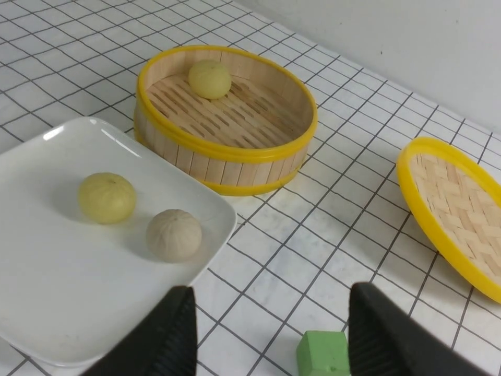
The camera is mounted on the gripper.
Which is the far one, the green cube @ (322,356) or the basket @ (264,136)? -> the basket
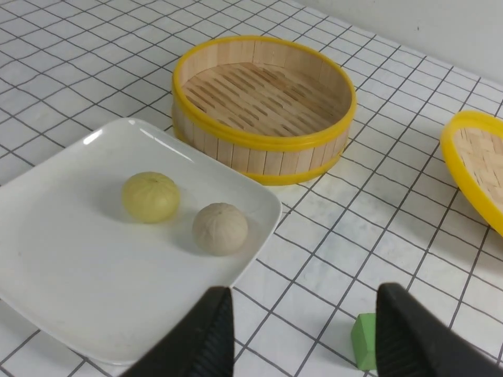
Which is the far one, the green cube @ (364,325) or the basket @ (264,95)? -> the basket
